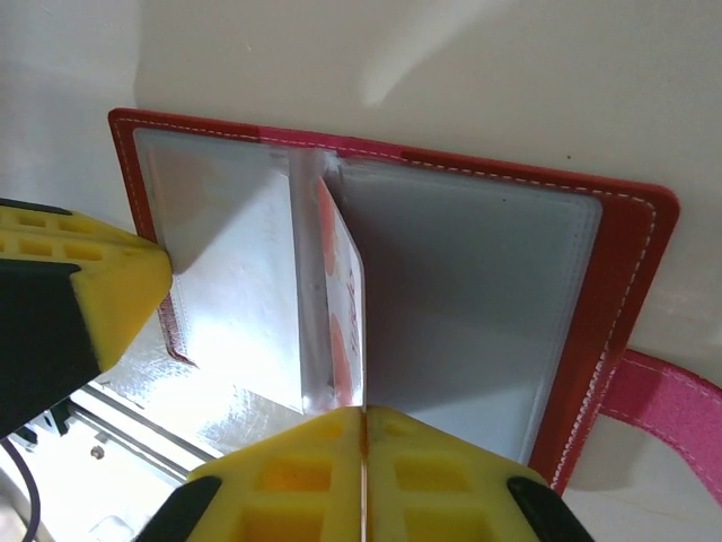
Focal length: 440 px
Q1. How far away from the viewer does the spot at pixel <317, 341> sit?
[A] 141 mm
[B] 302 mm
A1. A

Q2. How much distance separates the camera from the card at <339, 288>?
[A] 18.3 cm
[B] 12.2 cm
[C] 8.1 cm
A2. B

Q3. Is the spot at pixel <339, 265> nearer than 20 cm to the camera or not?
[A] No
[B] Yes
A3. B

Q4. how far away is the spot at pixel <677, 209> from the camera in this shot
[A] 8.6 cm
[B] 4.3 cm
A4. A

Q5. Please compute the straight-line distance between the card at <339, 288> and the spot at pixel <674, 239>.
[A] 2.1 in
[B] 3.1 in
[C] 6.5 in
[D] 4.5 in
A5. B

